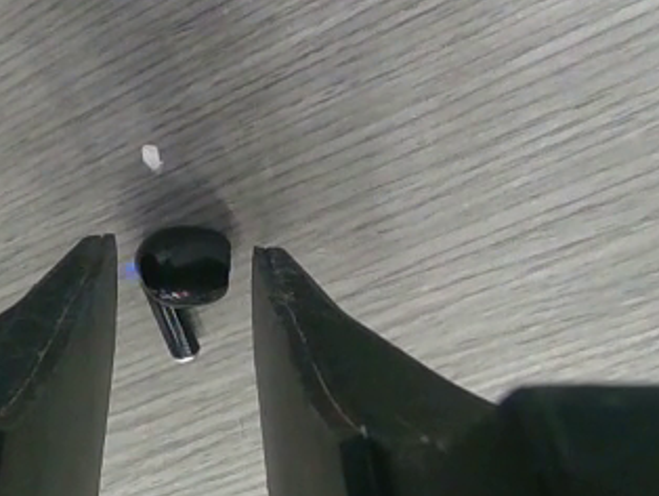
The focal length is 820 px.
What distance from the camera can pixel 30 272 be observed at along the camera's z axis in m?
0.158

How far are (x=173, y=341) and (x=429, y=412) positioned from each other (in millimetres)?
91

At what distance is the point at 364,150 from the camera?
0.479ft

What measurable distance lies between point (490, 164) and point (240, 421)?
0.076 metres

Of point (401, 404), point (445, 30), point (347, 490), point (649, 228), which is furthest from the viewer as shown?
point (649, 228)

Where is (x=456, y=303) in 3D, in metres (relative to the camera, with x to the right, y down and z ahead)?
(0.023, 0.010, 0.163)

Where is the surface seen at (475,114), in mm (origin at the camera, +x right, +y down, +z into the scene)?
(24, -23, 143)

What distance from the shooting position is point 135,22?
13.3 centimetres

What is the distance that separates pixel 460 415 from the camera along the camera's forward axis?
0.260ft

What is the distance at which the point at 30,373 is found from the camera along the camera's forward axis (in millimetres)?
85

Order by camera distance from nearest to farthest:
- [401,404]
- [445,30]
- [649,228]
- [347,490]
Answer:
1. [347,490]
2. [401,404]
3. [445,30]
4. [649,228]

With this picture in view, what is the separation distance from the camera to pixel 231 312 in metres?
0.163

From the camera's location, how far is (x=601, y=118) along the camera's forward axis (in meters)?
0.144

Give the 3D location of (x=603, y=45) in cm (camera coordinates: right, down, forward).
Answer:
(4.4, -3.3, 13.8)

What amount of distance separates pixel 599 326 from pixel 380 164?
0.054m

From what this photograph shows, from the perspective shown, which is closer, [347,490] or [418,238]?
[347,490]

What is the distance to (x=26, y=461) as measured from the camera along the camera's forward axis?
0.071 m

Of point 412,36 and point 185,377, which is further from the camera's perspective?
point 185,377

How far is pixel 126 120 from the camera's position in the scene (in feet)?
0.465

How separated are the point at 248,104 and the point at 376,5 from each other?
2.7cm

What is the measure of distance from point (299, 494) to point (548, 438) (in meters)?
0.054

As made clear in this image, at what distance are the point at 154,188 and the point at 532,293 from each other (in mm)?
73
